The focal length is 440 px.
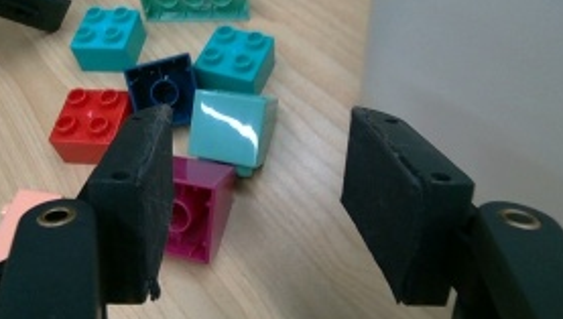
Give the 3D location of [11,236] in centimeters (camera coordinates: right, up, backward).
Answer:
(-9.6, -2.8, -14.8)

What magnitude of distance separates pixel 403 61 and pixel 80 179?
0.487 feet

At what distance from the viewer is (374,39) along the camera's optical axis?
0.166 meters

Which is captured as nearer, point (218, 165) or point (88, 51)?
point (218, 165)

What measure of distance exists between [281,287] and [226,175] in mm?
47

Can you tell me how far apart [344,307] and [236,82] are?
0.358 feet

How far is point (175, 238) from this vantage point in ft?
0.576

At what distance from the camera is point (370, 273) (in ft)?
0.575

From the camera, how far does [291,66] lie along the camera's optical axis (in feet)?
0.771

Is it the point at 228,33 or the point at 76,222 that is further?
the point at 228,33

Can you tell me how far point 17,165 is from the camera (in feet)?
0.666

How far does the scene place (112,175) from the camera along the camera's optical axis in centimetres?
7.3

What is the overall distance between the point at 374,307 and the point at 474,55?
9.4cm

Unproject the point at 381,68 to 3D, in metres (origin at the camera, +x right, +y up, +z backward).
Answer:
(0.037, 0.035, -0.170)

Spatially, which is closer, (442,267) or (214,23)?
(442,267)

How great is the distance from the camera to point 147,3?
251 mm

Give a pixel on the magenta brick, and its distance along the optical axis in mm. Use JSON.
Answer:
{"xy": [196, 210], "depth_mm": 171}

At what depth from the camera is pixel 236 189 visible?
195 millimetres
